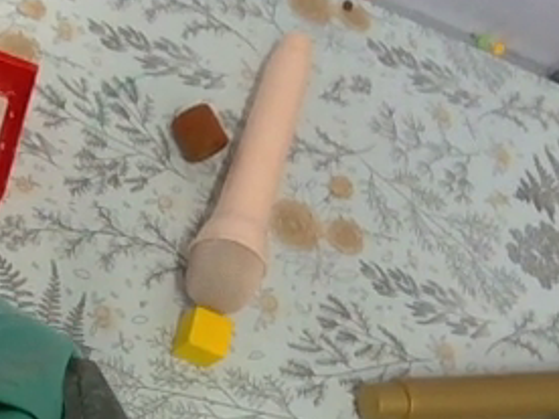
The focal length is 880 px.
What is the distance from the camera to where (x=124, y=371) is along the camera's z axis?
20.07 inches

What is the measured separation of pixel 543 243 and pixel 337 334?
22.2 centimetres

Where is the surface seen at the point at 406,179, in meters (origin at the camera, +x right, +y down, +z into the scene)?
(0.089, -0.022, 0.700)

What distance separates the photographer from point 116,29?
2.037 feet

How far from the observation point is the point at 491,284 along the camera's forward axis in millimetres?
696

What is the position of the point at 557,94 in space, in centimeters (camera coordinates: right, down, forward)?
(23.0, -9.7, 83.9)

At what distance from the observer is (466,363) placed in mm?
650

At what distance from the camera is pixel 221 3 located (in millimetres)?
684

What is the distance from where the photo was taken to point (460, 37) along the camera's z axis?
81.9cm

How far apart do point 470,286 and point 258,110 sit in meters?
0.205

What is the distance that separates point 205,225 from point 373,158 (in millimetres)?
183

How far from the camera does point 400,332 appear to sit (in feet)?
2.074

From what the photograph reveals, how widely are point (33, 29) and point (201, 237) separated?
188mm

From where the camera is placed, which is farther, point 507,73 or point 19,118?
point 507,73

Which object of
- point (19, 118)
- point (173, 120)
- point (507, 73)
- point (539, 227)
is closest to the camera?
point (19, 118)

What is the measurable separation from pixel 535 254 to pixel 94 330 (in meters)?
0.375

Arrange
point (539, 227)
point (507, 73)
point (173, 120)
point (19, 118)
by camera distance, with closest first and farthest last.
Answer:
point (19, 118) → point (173, 120) → point (539, 227) → point (507, 73)

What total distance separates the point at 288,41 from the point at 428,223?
0.169m

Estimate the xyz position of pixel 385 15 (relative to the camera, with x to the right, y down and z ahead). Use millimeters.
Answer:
(81, -158, 772)

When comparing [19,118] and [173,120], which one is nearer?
[19,118]

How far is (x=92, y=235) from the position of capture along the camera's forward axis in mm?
539

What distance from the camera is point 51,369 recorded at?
12.5cm
